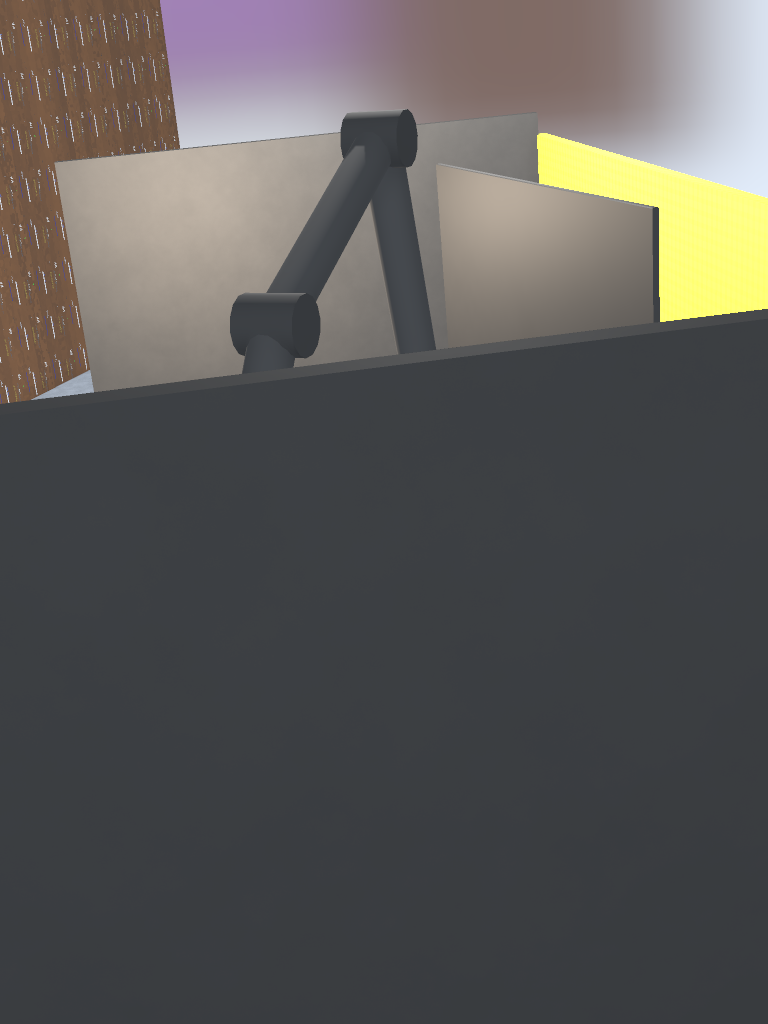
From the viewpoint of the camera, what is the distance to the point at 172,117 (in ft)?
19.936

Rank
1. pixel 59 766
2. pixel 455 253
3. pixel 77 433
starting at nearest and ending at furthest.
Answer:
pixel 77 433 < pixel 59 766 < pixel 455 253

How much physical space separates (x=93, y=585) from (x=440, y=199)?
1.324 meters

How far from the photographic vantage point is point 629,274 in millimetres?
1416

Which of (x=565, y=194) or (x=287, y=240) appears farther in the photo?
(x=287, y=240)

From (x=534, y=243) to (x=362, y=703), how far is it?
1.031m

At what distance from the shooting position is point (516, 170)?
2326 millimetres

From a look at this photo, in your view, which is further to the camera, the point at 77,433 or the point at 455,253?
the point at 455,253

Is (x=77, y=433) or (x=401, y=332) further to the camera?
(x=401, y=332)

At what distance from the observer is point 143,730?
2.248 ft

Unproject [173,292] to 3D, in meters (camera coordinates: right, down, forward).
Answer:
(-0.372, -0.388, 2.305)

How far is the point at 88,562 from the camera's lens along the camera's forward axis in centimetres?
64.8

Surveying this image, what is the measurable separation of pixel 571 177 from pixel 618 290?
2.498ft

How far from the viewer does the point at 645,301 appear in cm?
139.6

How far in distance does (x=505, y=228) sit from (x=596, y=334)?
106.1 centimetres

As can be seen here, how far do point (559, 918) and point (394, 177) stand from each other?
884 mm

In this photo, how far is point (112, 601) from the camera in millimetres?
657

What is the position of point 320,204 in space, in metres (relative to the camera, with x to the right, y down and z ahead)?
(-0.064, -0.310, 1.317)

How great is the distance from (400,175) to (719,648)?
0.838 m

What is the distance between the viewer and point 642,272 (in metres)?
1.390

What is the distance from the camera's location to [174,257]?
2.284m

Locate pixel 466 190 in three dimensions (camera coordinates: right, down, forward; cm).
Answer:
(11.2, -43.7, 177.4)

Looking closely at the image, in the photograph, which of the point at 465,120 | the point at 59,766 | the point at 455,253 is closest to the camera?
the point at 59,766
